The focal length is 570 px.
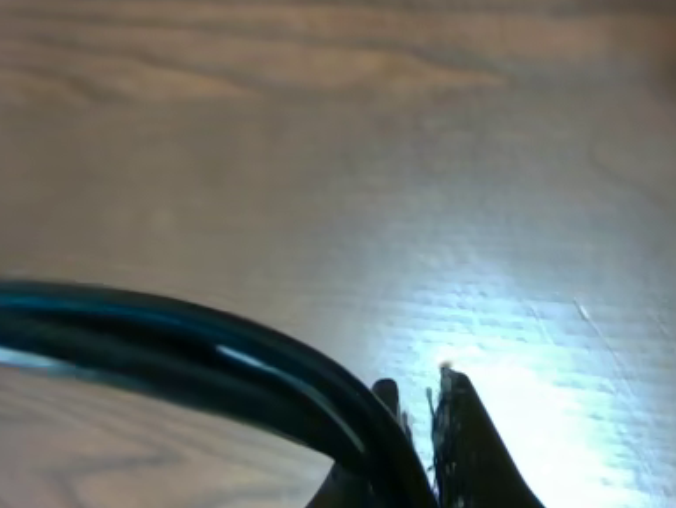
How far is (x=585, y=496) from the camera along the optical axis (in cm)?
21.1

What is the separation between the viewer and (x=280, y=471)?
11.04 inches

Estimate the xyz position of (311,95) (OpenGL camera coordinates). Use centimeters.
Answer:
(-1.0, 6.3, -22.8)

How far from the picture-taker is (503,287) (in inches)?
8.19

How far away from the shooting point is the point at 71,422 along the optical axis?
1.139ft

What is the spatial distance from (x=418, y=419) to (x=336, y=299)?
61 mm

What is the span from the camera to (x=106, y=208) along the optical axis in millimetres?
295

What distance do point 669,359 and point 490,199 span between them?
0.273ft

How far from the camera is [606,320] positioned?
0.632ft

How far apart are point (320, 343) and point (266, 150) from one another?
8.6 cm

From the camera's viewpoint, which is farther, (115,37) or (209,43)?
(115,37)

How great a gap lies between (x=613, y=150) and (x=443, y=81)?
0.211ft

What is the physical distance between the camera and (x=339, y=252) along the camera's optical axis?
0.781 ft

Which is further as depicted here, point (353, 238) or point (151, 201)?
point (151, 201)

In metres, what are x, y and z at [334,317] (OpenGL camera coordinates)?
(-0.001, -0.027, -0.246)

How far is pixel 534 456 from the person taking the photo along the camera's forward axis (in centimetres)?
21.7

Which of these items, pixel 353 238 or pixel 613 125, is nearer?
pixel 613 125

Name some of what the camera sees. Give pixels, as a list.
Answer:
- black cable (115, 326)
